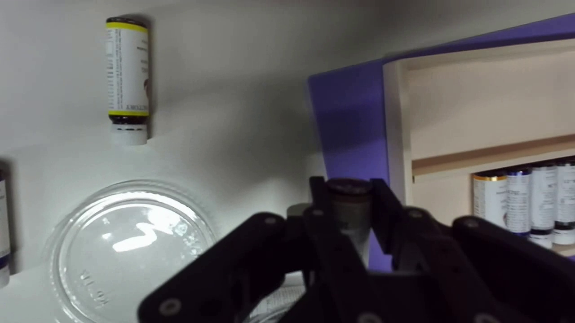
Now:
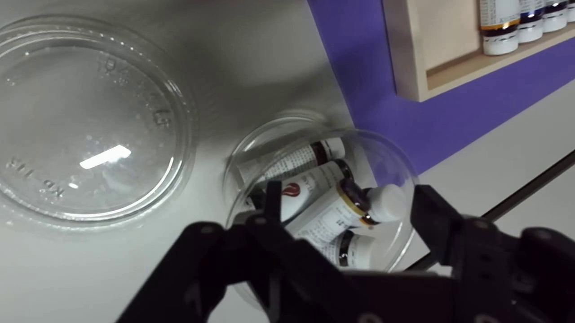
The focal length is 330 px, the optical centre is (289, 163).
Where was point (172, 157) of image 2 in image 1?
hidden
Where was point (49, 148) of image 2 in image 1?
[111, 268]
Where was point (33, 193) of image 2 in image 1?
[86, 299]
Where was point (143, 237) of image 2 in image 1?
out of view
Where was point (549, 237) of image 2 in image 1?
on the gripper
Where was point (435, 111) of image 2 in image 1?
hidden
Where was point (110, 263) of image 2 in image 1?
out of view
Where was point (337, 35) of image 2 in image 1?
hidden
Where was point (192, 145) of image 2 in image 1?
hidden
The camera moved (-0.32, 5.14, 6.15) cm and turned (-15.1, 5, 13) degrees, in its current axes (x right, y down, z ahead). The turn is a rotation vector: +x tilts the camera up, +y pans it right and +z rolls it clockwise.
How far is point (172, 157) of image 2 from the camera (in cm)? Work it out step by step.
Match in image 1: hidden, so can't triangulate
Depth by eye: about 21.1 cm
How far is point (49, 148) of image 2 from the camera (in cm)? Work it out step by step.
Match in image 1: (111, 268)
Lens distortion: small
With the camera's turn undone = (111, 268) rotated by (15.1, -5, -13) degrees = (104, 220)
Parallax in y = 220 - 148 = 72 px
Pixels from centre = 220 - 163 = 57 px
Depth = (focal length * move down - pixels from centre * move ahead) / parallax = (330 * 5.14 - 57 * 6.15) / 72 = (1696.2 - 350.55) / 72 = 1345.65 / 72 = 18.7 cm
